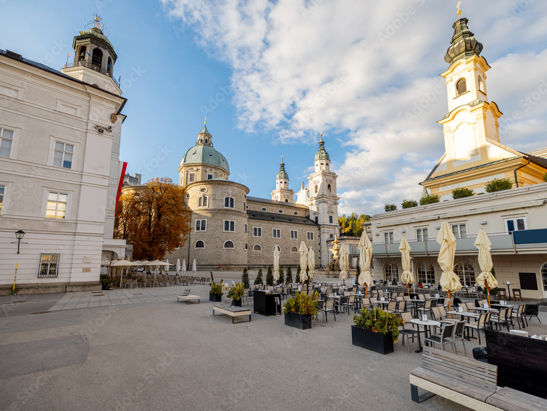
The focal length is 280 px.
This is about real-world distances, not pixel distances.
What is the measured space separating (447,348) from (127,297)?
47.5 feet

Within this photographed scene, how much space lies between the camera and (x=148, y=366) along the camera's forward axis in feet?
17.7

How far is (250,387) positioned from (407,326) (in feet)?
22.4

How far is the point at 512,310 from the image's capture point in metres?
8.42

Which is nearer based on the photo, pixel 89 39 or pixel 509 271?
pixel 509 271

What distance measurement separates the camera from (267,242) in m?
50.2

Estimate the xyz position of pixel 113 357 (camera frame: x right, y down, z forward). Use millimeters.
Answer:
(-3440, 3251, 5887)

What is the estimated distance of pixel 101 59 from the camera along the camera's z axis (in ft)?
73.4

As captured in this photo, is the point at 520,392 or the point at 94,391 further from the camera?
the point at 94,391

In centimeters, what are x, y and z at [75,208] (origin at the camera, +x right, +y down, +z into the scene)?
(-1204, 19, 1668)

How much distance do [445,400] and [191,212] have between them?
134 ft

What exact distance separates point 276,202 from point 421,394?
5398 cm

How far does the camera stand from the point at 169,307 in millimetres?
12091

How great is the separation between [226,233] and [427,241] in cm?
2866

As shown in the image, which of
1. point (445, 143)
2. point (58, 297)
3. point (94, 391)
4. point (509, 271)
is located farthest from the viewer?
point (445, 143)

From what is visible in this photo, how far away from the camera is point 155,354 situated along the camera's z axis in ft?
20.0

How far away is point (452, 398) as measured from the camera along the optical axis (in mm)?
3671

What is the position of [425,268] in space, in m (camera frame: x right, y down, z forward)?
(11.37, 4.75, 20.76)

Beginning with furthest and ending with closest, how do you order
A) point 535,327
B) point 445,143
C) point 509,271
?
point 445,143, point 509,271, point 535,327

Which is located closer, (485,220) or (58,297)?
(58,297)

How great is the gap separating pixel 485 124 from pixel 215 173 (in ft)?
126

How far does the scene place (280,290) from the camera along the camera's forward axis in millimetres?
14557

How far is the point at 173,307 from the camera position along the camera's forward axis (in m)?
11.9
